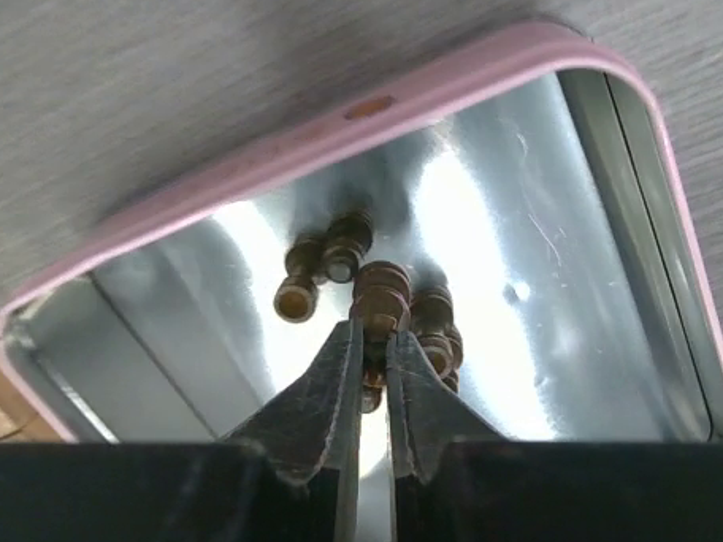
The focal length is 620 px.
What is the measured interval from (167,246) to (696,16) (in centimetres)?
17.7

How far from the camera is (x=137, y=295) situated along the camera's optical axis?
0.23 metres

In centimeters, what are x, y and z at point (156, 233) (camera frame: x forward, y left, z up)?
(15.4, 5.0, 0.9)

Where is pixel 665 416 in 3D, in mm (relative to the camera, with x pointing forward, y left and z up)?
(228, -114, -54)

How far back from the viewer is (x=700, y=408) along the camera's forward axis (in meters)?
0.23

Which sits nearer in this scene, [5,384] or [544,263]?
[544,263]

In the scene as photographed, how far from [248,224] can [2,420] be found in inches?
4.74

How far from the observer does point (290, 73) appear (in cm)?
18.5

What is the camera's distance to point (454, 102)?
5.16 inches

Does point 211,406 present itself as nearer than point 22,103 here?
No

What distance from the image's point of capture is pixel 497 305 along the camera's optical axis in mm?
212

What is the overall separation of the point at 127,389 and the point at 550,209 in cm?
15.9

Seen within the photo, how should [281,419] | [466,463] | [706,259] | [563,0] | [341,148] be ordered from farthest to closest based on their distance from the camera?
1. [706,259]
2. [563,0]
3. [341,148]
4. [281,419]
5. [466,463]

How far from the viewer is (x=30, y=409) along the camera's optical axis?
24.0 cm

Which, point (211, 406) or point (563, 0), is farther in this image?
point (211, 406)

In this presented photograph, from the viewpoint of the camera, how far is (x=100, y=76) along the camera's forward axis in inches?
7.52

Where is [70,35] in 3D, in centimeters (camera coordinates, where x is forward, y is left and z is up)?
(18.6, 8.7, 7.0)

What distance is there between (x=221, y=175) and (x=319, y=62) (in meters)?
0.04

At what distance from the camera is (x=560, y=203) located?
0.631 feet

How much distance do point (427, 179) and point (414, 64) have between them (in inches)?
1.37

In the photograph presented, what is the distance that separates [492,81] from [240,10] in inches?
3.35

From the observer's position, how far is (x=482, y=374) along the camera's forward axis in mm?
227

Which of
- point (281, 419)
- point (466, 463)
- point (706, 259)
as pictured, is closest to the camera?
point (466, 463)
